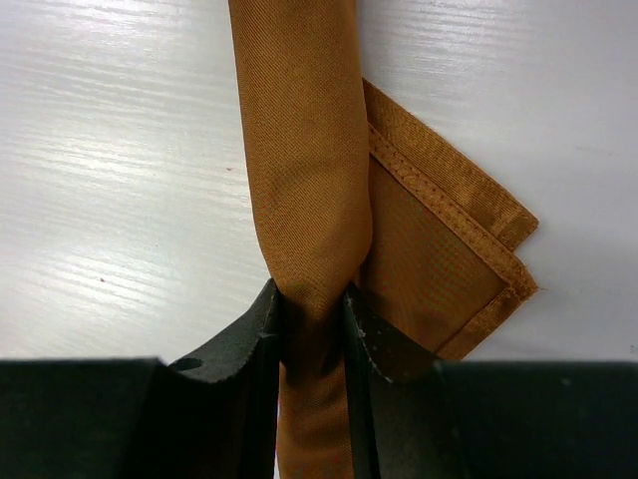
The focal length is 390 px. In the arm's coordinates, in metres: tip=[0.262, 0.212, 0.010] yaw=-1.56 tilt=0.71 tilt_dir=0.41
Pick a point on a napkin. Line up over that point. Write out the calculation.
Napkin: pixel (308, 180)
Where the gripper would land: (312, 294)
Gap right in the picture ≈ 0.006 m
Gap up in the picture ≈ 0.045 m
Picture right, in the arm's axes = (cos(yaw), sin(yaw)) = (cos(-1.56), sin(-1.56)) = (0.011, -1.000)
Picture up, in the arm's axes = (-sin(yaw), cos(yaw)) = (1.000, 0.011)
Move = gap right · picture right + gap up · picture up = 0.006 · (0.011, -1.000) + 0.045 · (1.000, 0.011) = (0.045, -0.006) m
New position = tip + move = (0.262, 0.212) + (0.045, -0.006) = (0.307, 0.206) m
Distance to move = √(0.045² + (-0.006)²) = 0.045 m
Lined up before the move (within 0.02 m)? 0.045 ≥ 0.02, so no
